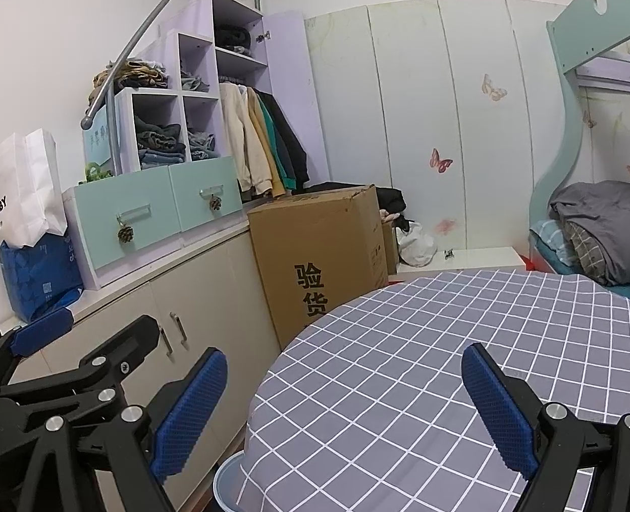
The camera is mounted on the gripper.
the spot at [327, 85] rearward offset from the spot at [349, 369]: 47.5 inches
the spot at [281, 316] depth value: 50.3 inches
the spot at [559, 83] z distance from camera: 42.4 inches
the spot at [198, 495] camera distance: 30.5 inches
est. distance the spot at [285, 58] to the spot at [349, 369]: 67.9 inches
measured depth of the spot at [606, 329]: 10.6 inches
